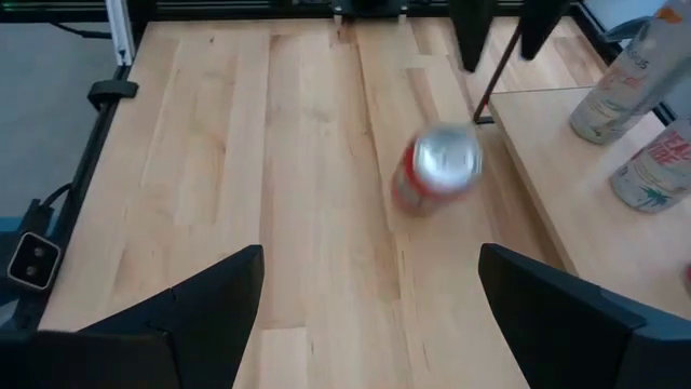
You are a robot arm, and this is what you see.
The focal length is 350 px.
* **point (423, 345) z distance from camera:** 32 cm
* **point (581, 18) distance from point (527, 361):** 72 cm
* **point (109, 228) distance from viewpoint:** 37 cm
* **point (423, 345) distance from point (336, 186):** 19 cm
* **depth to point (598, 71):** 54 cm
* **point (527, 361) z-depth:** 8 cm
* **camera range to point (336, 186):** 41 cm
